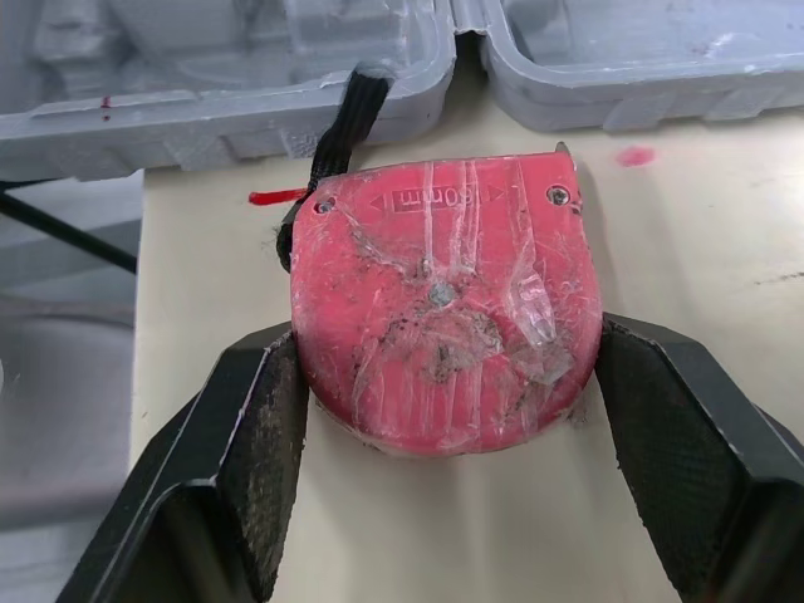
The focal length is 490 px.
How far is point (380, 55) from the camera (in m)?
0.13
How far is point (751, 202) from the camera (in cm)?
11.5
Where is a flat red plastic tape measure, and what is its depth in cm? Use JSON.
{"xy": [440, 314], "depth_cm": 8.6}
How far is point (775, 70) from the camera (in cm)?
10.9
